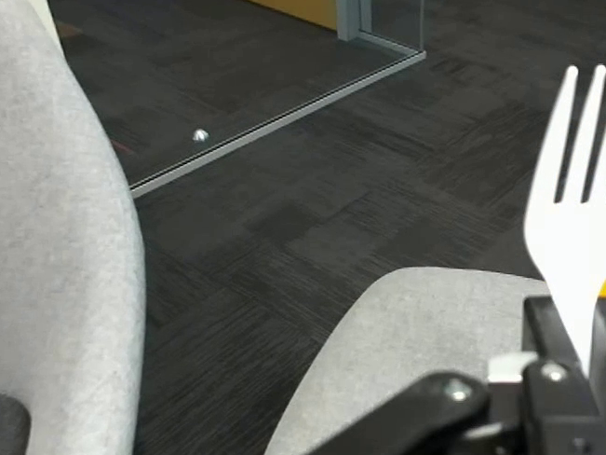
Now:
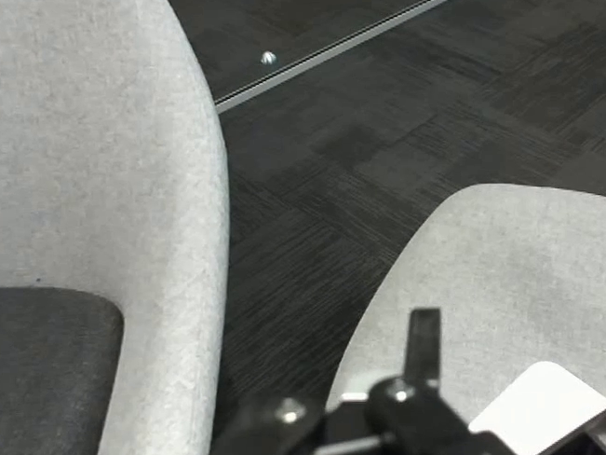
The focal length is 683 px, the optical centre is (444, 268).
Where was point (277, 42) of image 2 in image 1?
[210, 120]
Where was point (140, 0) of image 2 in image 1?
[56, 96]
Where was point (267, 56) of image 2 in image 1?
[199, 134]
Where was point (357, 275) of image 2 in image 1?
[289, 355]
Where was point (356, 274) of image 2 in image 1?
[287, 354]
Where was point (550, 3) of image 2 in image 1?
[479, 82]
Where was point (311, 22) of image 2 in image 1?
[245, 100]
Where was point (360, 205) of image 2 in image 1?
[293, 283]
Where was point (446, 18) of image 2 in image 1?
[379, 96]
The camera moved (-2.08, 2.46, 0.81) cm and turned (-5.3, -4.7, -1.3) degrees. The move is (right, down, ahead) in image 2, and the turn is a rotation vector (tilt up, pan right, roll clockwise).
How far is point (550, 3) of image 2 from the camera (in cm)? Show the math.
In image 1: (479, 82)
Lens distortion: small
Corrected for the turn = (479, 82) rotated by (5.3, 4.7, 1.3) degrees = (543, 12)
Parallax in y = 12 - 3 = 9 px, too small to triangulate
Depth by eye ~ 227.1 cm
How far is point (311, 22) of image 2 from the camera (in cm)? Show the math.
In image 1: (245, 100)
Lens distortion: small
Corrected for the turn = (245, 100) rotated by (5.3, 4.7, 1.3) degrees = (305, 31)
Parallax in y = 31 - 22 = 9 px, too small to triangulate
Depth by eye ~ 211.0 cm
